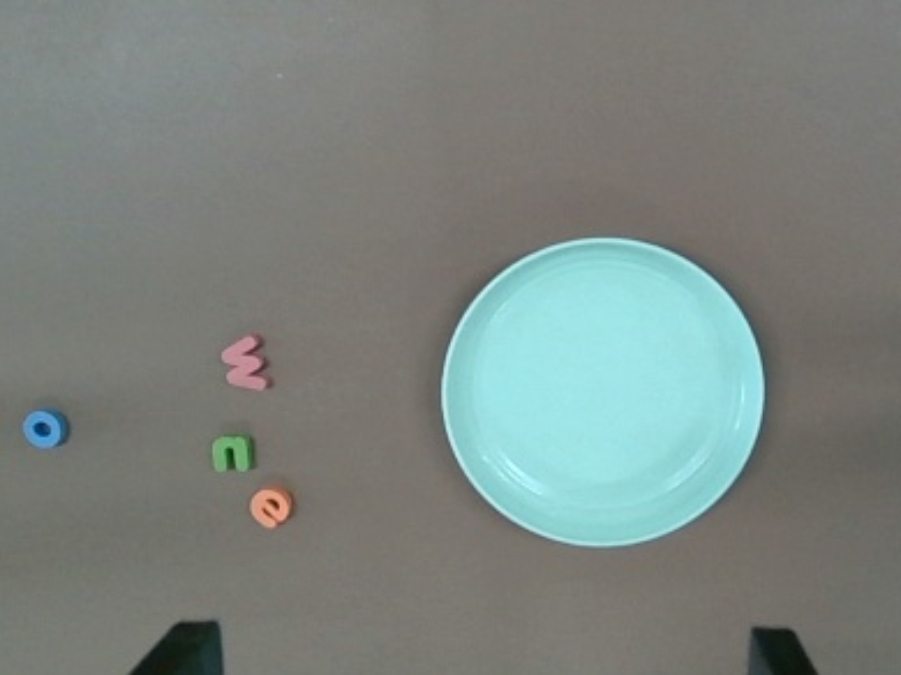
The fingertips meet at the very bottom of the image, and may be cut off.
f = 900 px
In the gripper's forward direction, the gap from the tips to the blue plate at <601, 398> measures 407 mm.
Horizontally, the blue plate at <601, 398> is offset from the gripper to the right.
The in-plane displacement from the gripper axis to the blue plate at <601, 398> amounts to 46 mm to the right and 36 mm down.
